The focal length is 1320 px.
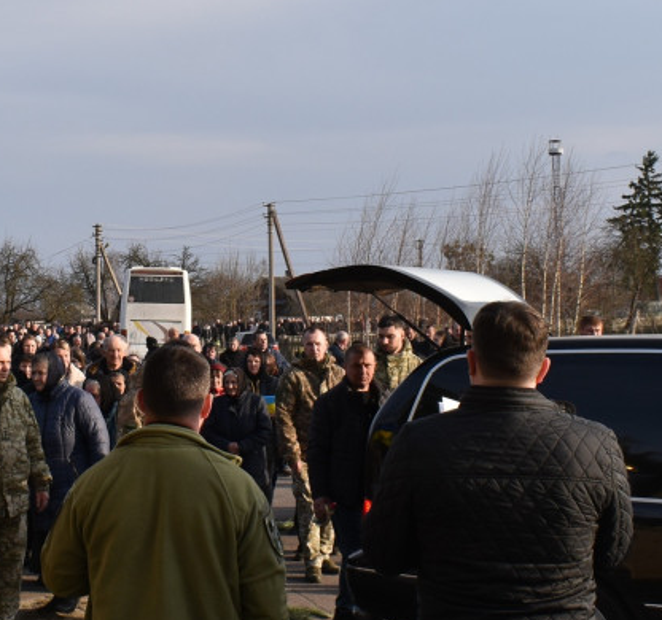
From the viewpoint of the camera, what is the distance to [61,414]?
31.1ft

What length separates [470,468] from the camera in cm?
354

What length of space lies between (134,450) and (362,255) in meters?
40.7

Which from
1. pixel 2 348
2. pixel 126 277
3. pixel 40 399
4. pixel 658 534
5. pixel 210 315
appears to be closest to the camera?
pixel 658 534

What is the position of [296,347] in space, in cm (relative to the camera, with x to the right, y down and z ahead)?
(-83, 88, 3173)

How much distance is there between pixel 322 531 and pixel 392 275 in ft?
8.80

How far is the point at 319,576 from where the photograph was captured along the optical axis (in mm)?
10629

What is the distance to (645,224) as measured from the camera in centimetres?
7136

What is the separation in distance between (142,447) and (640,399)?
3.77m

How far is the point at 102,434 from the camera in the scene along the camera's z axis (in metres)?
9.49

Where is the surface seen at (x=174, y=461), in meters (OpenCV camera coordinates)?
(-0.42, 0.41, 3.57)

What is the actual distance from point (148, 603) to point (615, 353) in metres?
3.93

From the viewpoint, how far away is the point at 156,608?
3524mm

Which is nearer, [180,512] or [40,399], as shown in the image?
[180,512]

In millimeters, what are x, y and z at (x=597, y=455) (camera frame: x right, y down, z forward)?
(704, 383, 3622)

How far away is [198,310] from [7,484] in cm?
6130

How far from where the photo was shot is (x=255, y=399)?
433 inches

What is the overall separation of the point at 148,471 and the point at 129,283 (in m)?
35.9

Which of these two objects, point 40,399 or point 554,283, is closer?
point 40,399

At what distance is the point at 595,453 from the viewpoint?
11.9ft

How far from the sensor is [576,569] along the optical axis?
359cm

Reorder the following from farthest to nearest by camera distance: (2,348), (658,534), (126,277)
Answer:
(126,277) > (2,348) > (658,534)

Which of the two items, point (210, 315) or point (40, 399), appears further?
point (210, 315)
